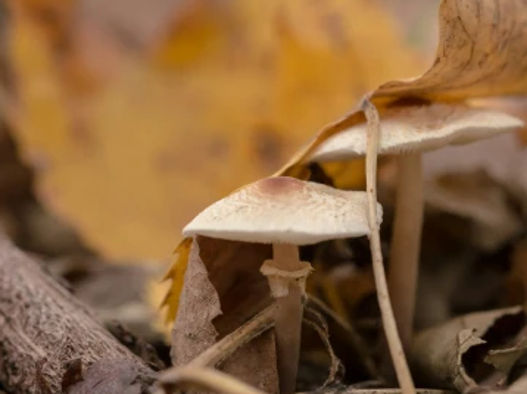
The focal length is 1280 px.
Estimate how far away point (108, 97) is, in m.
0.219
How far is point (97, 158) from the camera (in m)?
0.206
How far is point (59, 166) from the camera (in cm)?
20.0
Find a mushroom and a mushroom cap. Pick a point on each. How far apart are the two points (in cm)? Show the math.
Mushroom: pixel (409, 178), depth ≈ 14.3 cm
Mushroom cap: pixel (418, 131), depth ≈ 13.2 cm
Gap across the image ≈ 0.4 cm
Depth gap = 14.3 - 13.2 = 1.1 cm
Straight-line distance = √(gap across the image² + depth gap²) = √(0.4² + 1.1²) = 1.2 cm
